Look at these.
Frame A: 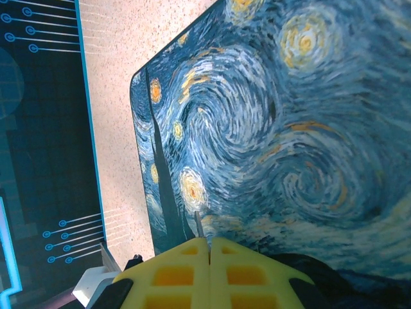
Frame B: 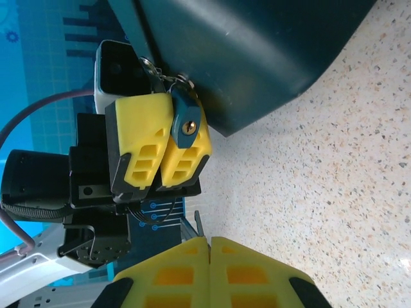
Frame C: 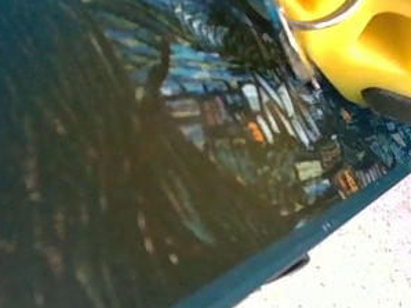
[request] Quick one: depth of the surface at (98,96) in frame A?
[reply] 507 mm.
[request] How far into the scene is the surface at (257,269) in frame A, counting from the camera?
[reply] 70 mm.
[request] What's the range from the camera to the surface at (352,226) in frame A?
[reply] 62 mm.
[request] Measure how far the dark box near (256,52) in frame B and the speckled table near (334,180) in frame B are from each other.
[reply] 177 mm.
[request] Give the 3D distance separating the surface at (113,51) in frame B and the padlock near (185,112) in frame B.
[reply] 111 mm.
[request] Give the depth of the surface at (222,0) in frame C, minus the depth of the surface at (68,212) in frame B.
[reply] -156 mm.
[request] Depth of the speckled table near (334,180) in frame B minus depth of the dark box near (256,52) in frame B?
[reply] 143 mm.
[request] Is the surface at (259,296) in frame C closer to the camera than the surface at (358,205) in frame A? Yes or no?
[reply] No.
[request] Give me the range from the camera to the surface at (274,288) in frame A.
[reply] 59 mm.
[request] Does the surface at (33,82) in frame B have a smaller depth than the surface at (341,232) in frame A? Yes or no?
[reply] No.
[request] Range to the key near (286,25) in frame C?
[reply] 74 mm.
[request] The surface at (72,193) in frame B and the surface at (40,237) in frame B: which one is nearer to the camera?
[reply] The surface at (72,193) in frame B.
